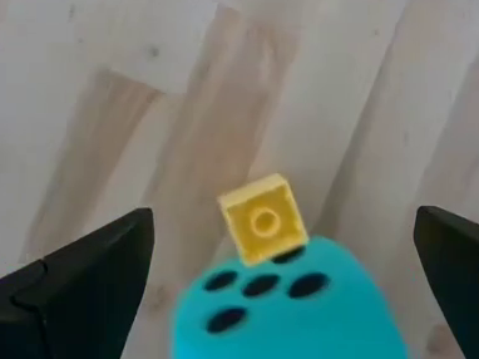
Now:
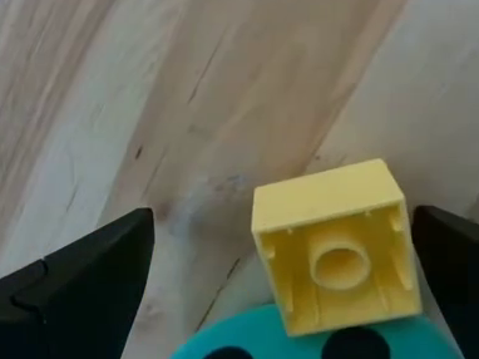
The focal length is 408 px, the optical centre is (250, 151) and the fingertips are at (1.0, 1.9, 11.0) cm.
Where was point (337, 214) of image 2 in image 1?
[260, 193]
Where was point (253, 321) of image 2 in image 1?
[231, 263]
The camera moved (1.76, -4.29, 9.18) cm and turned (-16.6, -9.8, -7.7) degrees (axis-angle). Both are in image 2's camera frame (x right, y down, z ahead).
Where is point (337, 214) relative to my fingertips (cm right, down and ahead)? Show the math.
Same point in image 1: (260, 193)
Lens distortion: small
Without the rotation = (260, 193) rotated by (16.6, 9.8, 7.7) degrees = (334, 79)
Parallax in y = 79 - 214 = -135 px
Pixels from centre = 79 - 151 = -72 px
Depth = (focal length * move down - pixels from centre * move ahead) / parallax = (408 * (-4.29) - (-72) * 9.18) / (-135) = (-1750.32 - (-660.96)) / (-135) = -1089.36 / (-135) = 8.1 cm
Right of the camera = (x - centre x) * depth / focal length = (337 - 250) * 8.1 / 408 = 1.7 cm
Down from the camera = (y - centre y) * depth / focal length = (214 - 151) * 8.1 / 408 = 1.3 cm
Offset = (right, down, depth) - fingertips = (1.7, 1.3, 8.1) - (1.0, 1.9, 11.0) = (0.7, -0.6, -2.9) cm
Between the fingers? maybe
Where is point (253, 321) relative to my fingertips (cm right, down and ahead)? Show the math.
Same point in image 1: (231, 263)
Lens distortion: small
Without the rotation = (231, 263) rotated by (16.6, 9.8, 7.7) degrees = (294, 144)
Parallax in y = 144 - 321 = -177 px
Pixels from centre = 144 - 151 = -7 px
Depth = (focal length * move down - pixels from centre * move ahead) / parallax = (408 * (-4.29) - (-7) * 9.18) / (-177) = (-1750.32 - (-64.26)) / (-177) = -1686.06 / (-177) = 9.5 cm
Right of the camera = (x - centre x) * depth / focal length = (253 - 250) * 9.5 / 408 = 0.1 cm
Down from the camera = (y - centre y) * depth / focal length = (321 - 151) * 9.5 / 408 = 4.0 cm
Offset = (right, down, depth) - fingertips = (0.1, 4.0, 9.5) - (1.0, 1.9, 11.0) = (-0.9, 2.1, -1.5) cm
Between the fingers? maybe
